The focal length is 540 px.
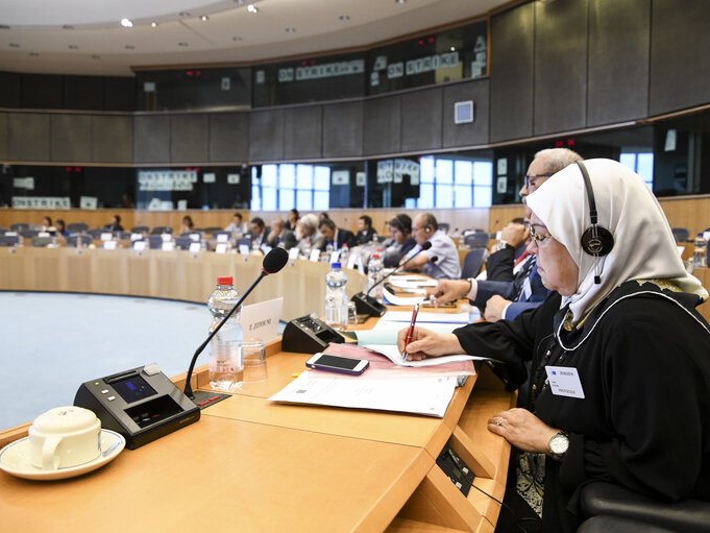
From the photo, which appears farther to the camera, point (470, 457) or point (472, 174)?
point (472, 174)

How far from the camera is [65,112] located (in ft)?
44.0

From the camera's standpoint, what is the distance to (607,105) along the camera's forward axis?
7765mm

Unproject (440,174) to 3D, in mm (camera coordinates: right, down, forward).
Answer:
(1634, -1751, 10339)

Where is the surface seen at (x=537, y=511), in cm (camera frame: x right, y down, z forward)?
(45, 60, 132)

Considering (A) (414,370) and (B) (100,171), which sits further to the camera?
(B) (100,171)

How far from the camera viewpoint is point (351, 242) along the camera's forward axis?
7.98m

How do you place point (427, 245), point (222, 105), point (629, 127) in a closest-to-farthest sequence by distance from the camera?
point (427, 245), point (629, 127), point (222, 105)

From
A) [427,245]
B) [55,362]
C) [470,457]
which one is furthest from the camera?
[55,362]

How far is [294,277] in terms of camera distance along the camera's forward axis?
590cm

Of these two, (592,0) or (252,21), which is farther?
(252,21)

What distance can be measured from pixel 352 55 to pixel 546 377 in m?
11.3

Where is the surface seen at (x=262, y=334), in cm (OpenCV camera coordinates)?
(-26, 19, 152)

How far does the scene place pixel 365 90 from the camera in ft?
37.4

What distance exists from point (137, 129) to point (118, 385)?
13632 millimetres

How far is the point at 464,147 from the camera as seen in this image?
980cm

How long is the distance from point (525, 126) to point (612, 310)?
8.50 meters

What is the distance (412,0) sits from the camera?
878cm

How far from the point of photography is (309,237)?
713 cm

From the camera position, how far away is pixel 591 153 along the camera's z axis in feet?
27.1

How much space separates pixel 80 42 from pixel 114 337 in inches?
343

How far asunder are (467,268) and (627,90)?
493 centimetres

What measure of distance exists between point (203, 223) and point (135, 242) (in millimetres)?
4559
